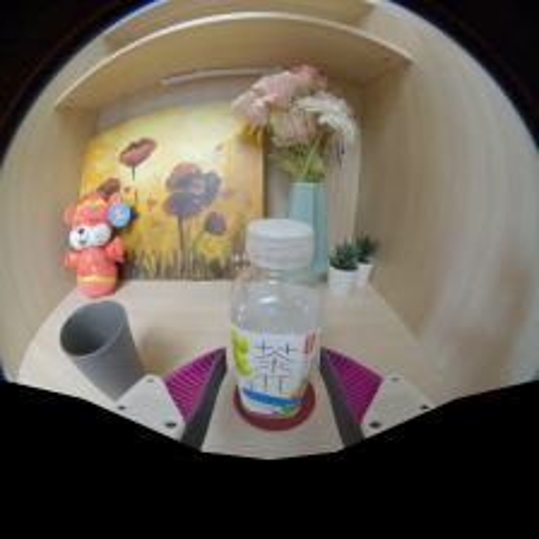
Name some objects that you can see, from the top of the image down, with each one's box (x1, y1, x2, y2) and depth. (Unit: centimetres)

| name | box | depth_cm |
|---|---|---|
| pink flower bouquet | [231, 65, 356, 183] | 25.6 |
| yellow flower painting | [79, 101, 265, 279] | 37.5 |
| light blue vase | [286, 180, 327, 277] | 33.8 |
| clear plastic bottle | [231, 219, 325, 419] | 11.6 |
| small potted succulent | [356, 233, 380, 286] | 39.6 |
| small potted succulent | [327, 241, 359, 296] | 37.7 |
| red round coaster | [233, 383, 315, 431] | 18.6 |

